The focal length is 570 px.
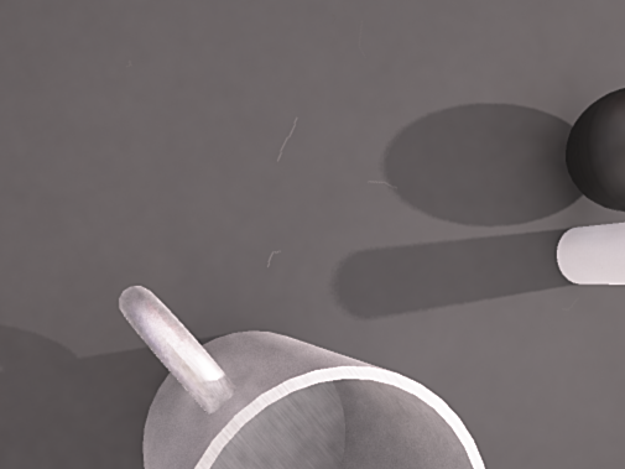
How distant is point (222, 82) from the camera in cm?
23.1

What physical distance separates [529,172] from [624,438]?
143mm

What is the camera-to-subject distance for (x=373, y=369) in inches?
5.57

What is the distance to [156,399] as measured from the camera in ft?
0.682

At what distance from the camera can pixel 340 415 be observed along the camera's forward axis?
0.234 meters

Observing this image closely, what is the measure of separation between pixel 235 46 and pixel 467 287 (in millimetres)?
148

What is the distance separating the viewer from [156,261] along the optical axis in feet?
0.712

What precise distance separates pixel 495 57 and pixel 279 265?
0.484 feet

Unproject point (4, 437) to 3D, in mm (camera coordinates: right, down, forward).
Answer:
(-109, 72, 195)

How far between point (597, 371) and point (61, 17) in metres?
0.289

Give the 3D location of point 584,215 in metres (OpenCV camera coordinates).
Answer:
(0.136, -0.009, 0.290)

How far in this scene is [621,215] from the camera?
0.980 ft

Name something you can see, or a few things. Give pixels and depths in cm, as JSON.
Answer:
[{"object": "mug", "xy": [297, 447], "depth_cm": 22.7}]

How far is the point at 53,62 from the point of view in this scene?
0.687 feet

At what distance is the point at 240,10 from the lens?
0.774 feet
